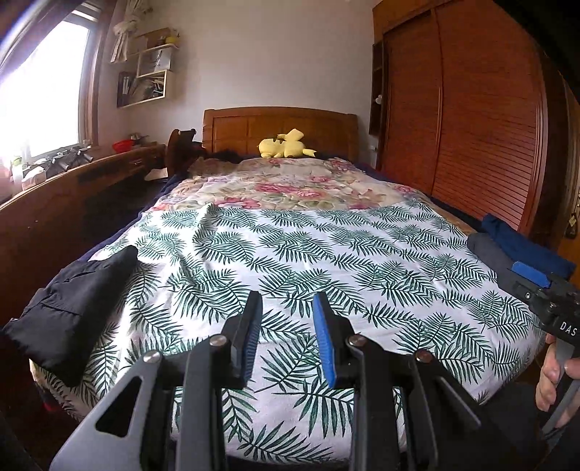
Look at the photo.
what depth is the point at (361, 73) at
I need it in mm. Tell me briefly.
From the viewpoint of this photo, the point at (361, 73) is 1699 millimeters away.
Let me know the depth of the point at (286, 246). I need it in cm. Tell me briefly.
Along the camera's viewing axis, the point at (286, 246) is 59.8 centimeters out.
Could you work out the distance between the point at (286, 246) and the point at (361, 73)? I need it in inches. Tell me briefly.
The straight-line distance between the point at (286, 246) and the point at (361, 73) is 85.4 inches.
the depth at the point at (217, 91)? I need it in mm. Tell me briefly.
From where the picture was taken, the point at (217, 91) is about 1668 millimeters away.
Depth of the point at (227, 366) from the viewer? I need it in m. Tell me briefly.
The point at (227, 366) is at a depth of 0.074 meters.
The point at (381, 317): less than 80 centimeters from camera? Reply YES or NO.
YES.
